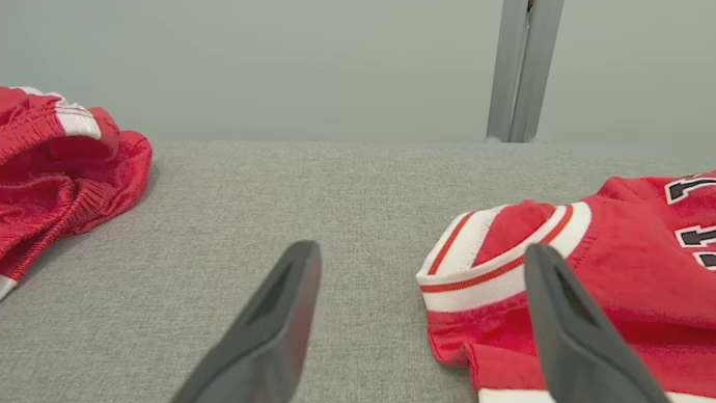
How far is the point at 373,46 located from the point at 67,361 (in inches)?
21.10

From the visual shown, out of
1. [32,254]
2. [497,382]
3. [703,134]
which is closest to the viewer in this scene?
[497,382]

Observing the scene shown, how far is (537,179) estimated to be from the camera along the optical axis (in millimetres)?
350

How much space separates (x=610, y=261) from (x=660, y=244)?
0.025 meters

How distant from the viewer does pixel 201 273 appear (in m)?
0.267

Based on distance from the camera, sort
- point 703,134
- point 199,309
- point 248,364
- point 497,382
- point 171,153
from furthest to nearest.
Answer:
point 703,134
point 171,153
point 199,309
point 497,382
point 248,364

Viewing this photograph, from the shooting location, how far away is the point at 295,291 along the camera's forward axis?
90mm

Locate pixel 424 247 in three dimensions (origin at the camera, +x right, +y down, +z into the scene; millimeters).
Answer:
(38, 26, 280)

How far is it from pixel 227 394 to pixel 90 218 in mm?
270

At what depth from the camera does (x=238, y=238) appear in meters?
0.292

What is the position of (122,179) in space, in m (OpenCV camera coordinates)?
(-0.144, -0.013, 0.326)

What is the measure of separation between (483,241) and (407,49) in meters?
0.482

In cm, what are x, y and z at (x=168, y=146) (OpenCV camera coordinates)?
(-14.8, -4.2, 41.5)

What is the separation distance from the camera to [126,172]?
12.99 inches

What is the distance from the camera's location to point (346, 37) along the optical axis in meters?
0.659

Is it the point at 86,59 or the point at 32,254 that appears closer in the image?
the point at 32,254

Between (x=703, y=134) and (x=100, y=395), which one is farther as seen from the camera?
(x=703, y=134)

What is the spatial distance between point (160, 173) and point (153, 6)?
0.375m

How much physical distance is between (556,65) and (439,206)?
0.449 m

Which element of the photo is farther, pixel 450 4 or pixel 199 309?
pixel 450 4

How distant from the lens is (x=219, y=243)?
0.289 metres

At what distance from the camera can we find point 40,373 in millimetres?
217

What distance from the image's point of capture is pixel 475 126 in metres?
0.714
